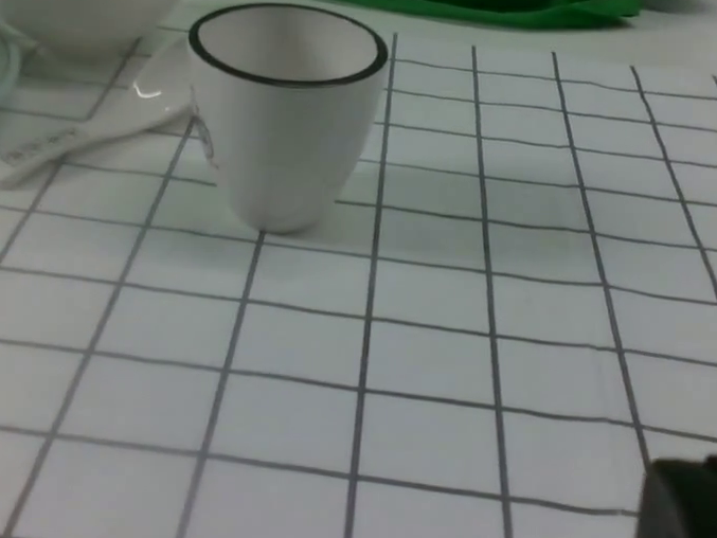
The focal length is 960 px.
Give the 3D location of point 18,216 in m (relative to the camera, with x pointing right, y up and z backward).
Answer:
(-0.138, 0.021, -0.391)

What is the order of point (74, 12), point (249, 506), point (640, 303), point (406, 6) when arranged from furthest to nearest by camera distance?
1. point (406, 6)
2. point (74, 12)
3. point (640, 303)
4. point (249, 506)

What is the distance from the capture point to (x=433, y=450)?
1.011 feet

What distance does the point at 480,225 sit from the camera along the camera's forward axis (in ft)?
1.381

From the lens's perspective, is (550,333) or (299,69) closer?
(550,333)

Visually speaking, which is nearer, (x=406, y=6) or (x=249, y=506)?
(x=249, y=506)

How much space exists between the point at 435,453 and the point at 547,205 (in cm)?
17.1

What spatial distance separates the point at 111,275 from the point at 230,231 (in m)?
0.055

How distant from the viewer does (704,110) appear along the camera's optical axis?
1.774 feet

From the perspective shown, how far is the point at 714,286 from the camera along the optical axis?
1.317 feet

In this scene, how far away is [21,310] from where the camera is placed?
344mm

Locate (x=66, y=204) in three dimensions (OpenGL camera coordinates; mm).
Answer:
(-122, 27, -400)

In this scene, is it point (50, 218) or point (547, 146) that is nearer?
point (50, 218)

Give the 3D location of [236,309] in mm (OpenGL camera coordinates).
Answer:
(-45, -15, -356)

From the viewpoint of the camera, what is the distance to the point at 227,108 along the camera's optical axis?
35.3 cm

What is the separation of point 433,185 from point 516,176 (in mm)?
44

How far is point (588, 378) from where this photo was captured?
34.6 centimetres

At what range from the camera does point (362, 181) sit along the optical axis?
44.1 centimetres

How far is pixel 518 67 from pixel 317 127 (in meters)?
0.248

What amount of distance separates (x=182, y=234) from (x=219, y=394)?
0.094m

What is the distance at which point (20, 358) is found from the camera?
324 millimetres

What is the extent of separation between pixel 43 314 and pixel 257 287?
0.078 meters

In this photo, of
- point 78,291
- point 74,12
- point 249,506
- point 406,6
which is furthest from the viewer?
point 406,6
